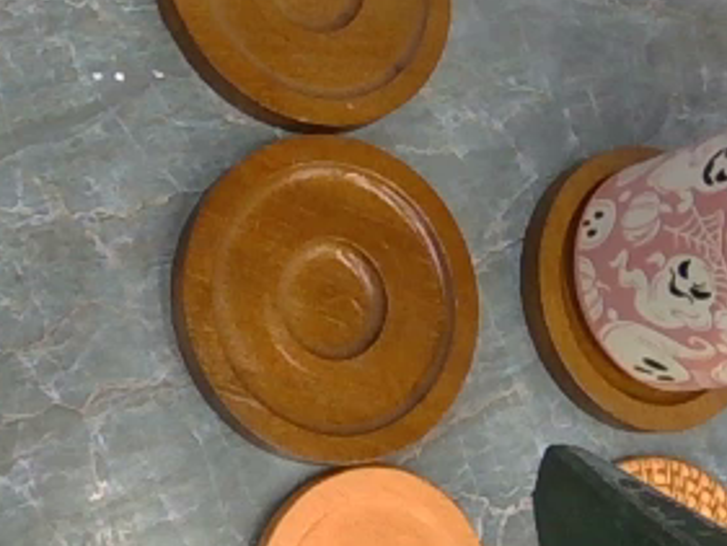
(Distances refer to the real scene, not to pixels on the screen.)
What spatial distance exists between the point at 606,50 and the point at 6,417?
279 mm

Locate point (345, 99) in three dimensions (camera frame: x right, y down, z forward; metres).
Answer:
(-0.008, -0.058, 0.386)

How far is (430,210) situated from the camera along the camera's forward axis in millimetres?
394

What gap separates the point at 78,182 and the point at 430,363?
132 mm

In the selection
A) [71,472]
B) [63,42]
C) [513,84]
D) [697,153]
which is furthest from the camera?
[513,84]

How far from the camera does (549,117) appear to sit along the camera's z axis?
1.454 feet

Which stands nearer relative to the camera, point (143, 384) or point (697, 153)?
point (143, 384)

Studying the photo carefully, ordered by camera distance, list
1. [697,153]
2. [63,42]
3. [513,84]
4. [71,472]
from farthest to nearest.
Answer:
[513,84] → [697,153] → [63,42] → [71,472]

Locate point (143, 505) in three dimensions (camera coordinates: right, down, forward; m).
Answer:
(-0.068, 0.071, 0.336)

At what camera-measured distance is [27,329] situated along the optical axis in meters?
0.327

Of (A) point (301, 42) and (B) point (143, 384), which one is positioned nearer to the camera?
(B) point (143, 384)

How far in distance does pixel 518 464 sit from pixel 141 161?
0.564ft

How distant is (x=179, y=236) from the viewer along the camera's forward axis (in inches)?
14.08

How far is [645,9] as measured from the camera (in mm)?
478

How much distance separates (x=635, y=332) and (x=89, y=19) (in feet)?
0.696

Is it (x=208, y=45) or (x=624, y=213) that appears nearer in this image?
(x=208, y=45)

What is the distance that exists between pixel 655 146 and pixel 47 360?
263 mm

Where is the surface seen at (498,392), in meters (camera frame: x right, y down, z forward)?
(0.047, 0.043, 0.409)

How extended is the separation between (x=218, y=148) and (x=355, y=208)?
50mm

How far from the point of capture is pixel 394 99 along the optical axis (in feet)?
1.296

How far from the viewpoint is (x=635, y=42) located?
472mm

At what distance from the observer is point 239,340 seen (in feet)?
1.151

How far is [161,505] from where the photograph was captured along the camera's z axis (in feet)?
1.111
